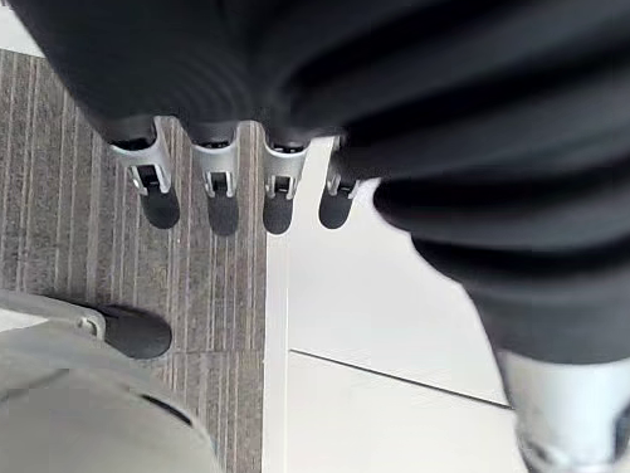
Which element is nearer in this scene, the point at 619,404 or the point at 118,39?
the point at 118,39

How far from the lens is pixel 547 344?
0.251ft

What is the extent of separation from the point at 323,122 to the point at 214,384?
606 mm

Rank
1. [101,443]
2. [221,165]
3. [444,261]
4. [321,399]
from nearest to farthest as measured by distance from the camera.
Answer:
[444,261] < [101,443] < [221,165] < [321,399]

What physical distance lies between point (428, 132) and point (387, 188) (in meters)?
0.019

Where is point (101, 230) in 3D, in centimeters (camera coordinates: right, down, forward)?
(-31.1, -0.9, 53.9)

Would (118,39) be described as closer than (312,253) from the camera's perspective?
Yes

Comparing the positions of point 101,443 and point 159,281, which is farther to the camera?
point 159,281

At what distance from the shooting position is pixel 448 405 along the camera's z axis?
297 mm

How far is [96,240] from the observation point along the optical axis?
1.758 feet

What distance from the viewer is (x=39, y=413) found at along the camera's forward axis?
105 mm

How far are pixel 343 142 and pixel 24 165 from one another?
1.960 feet

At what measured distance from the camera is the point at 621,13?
0.043 meters

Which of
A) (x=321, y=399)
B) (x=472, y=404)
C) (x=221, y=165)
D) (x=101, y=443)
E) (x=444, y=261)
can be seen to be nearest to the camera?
(x=444, y=261)

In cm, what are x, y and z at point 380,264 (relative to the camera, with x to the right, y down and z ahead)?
(6.5, 2.8, 37.9)

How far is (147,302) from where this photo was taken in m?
0.557

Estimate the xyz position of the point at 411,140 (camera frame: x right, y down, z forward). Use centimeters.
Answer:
(1.6, -1.6, 6.3)

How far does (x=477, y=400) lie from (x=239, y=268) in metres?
0.427

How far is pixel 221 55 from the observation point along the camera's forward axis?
0.205ft

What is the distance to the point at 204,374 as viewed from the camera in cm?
58.8

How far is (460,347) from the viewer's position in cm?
28.6

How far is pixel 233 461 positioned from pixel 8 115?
606mm

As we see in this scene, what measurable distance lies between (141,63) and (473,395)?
29.1 centimetres
